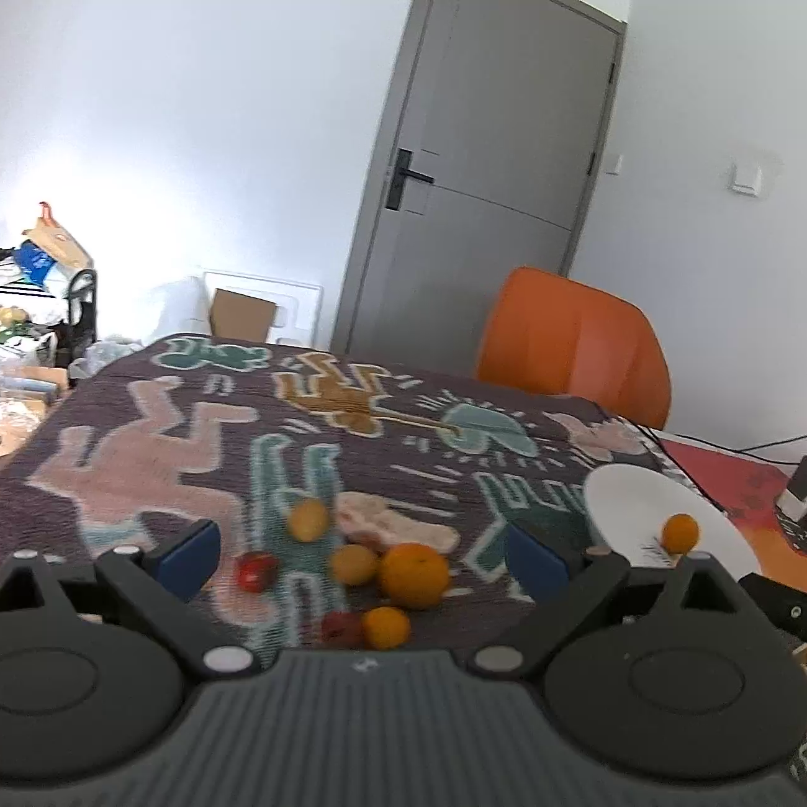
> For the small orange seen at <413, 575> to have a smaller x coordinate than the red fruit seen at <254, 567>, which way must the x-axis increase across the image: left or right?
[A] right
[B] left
B
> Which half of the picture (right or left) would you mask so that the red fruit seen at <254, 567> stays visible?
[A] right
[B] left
A
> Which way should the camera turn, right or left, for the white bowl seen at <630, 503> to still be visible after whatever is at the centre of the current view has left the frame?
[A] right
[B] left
A
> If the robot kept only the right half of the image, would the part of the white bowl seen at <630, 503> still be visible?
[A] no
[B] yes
B
